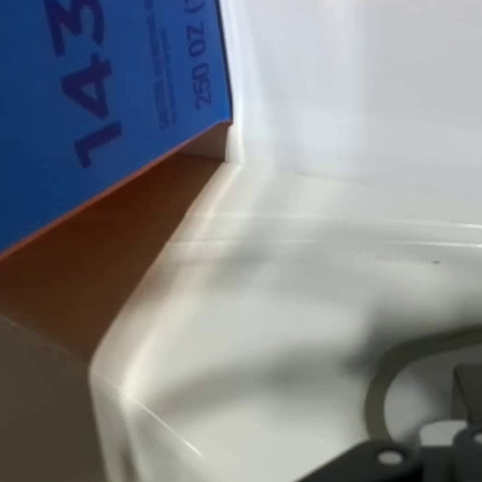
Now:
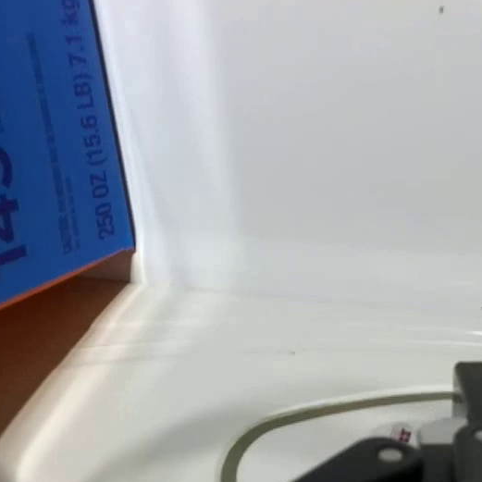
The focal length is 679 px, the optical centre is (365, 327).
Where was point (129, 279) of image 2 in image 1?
[224, 157]
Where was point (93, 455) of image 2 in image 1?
[207, 373]
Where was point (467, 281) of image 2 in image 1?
out of view
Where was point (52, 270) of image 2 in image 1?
[148, 150]
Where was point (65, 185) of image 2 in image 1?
[160, 41]
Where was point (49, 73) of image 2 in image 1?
out of view
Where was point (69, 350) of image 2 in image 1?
[163, 243]
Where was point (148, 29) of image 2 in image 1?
out of view
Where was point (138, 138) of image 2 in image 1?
out of view
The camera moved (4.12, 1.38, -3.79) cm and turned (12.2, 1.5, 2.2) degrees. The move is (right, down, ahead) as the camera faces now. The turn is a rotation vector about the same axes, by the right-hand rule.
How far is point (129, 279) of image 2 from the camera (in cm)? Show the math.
Same point in image 1: (224, 157)
Lens distortion: small
Without the rotation = (224, 157) rotated by (-12.2, -1.5, -2.2) degrees = (206, 310)
Parallax in x = 206 − 129 = 77 px
Pixels from centre = 206 − 365 = -159 px
Depth = (focal length × move right − pixels from centre × move ahead) / parallax = (679 × 4.12 − (-159) × (-3.79)) / 77 = (2797.48 − 602.61) / 77 = 2194.87 / 77 = 28.5 cm
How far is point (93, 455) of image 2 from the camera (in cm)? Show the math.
Same point in image 1: (207, 373)
Lens distortion: small
Without the rotation = (207, 373) rotated by (-12.2, -1.5, -2.2) degrees = (186, 530)
Parallax in x = 186 − 93 = 93 px
Pixels from centre = 186 − 365 = -179 px
Depth = (focal length × move right − pixels from centre × move ahead) / parallax = (679 × 4.12 − (-179) × (-3.79)) / 93 = (2797.48 − 678.41) / 93 = 2119.07 / 93 = 22.8 cm
